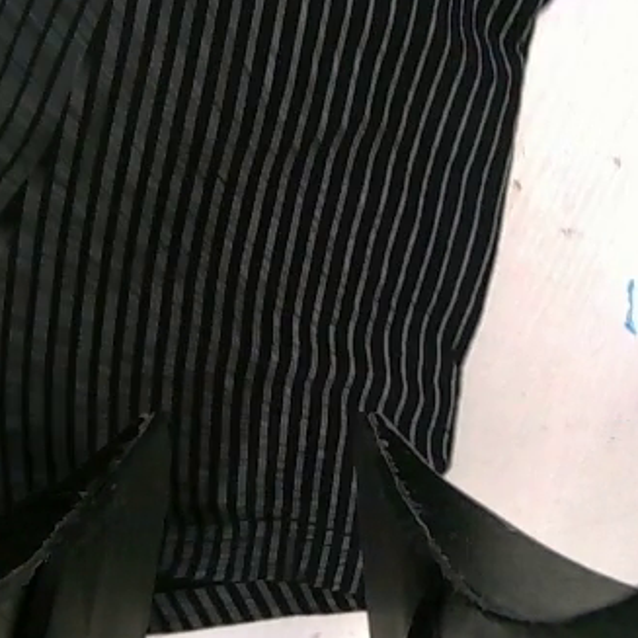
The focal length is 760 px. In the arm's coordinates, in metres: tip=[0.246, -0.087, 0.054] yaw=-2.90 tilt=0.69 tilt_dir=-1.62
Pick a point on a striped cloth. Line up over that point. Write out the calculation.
Striped cloth: at (75, 129)
Where the gripper would land: (233, 371)
Gap right in the picture ≈ -0.035 m
Gap up in the picture ≈ 0.058 m
Picture right, in the arm's axes = (cos(yaw), sin(yaw)) = (cos(-2.90), sin(-2.90)) = (-0.971, -0.239)
Picture up, in the arm's axes = (-sin(yaw), cos(yaw)) = (0.239, -0.971)
Move = gap right × picture right + gap up × picture up = -0.035 × (-0.971, -0.239) + 0.058 × (0.239, -0.971) = (0.048, -0.048) m
Target = tip + move = (0.246, -0.087) + (0.048, -0.048) = (0.294, -0.135) m
Length of the move = √(0.048² + (-0.048)²) = 0.068 m
Lined up to begin with (within 0.02 m)? 0.068 ≥ 0.02, so no
